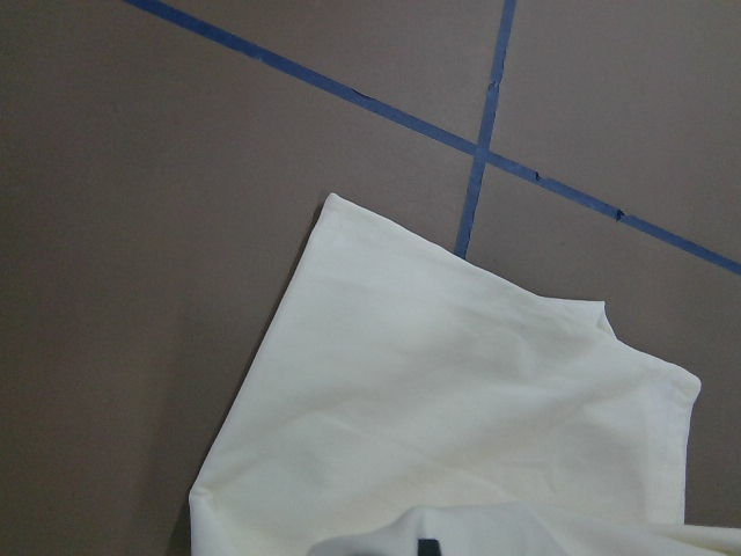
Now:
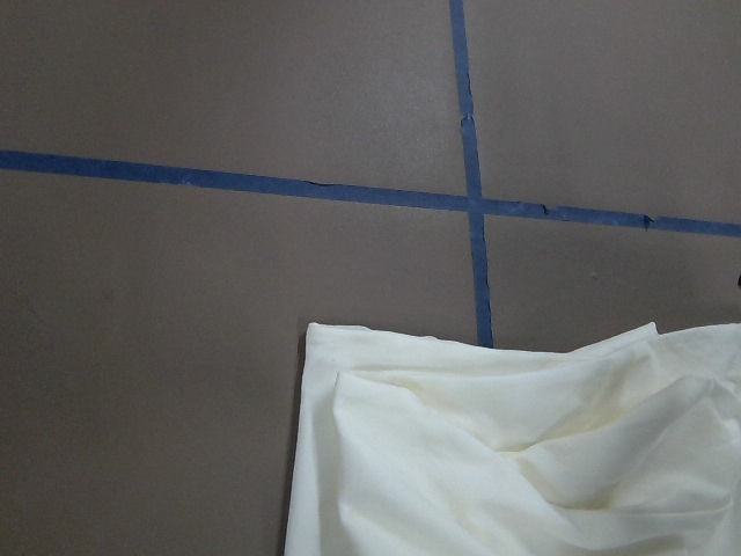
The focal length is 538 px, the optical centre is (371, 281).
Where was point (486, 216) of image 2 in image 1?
[488, 164]
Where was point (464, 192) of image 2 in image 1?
[475, 141]
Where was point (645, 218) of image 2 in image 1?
[618, 211]
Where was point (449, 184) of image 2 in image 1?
[465, 130]
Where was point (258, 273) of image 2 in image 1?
[295, 144]
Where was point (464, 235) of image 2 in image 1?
[466, 173]
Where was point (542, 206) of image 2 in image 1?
[536, 173]
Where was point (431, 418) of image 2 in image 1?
[399, 298]
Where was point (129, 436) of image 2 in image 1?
[162, 228]
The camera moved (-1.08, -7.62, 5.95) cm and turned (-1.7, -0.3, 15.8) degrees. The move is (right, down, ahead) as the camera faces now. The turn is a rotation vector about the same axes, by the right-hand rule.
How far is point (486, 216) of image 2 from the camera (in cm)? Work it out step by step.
Same point in image 1: (488, 164)
Lens distortion: small
With the camera's turn undone = (488, 164) rotated by (1.7, 0.3, -15.8) degrees = (453, 119)
Parallax in y = 119 − 216 = -97 px
Pixels from centre = 119 − 281 = -162 px
Depth = (focal length × move down − pixels from centre × move ahead) / parallax = (538 × (-7.62) − (-162) × 5.95) / (-97) = (-4099.56 − (-963.9)) / (-97) = -3135.66 / (-97) = 32.3 cm
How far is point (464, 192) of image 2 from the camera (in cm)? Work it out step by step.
Same point in image 1: (475, 141)
Lens distortion: small
With the camera's turn undone = (475, 141) rotated by (1.7, 0.3, -15.8) degrees = (434, 100)
Parallax in y = 100 − 192 = -92 px
Pixels from centre = 100 − 281 = -181 px
Depth = (focal length × move down − pixels from centre × move ahead) / parallax = (538 × (-7.62) − (-181) × 5.95) / (-92) = (-4099.56 − (-1076.95)) / (-92) = -3022.61 / (-92) = 32.9 cm
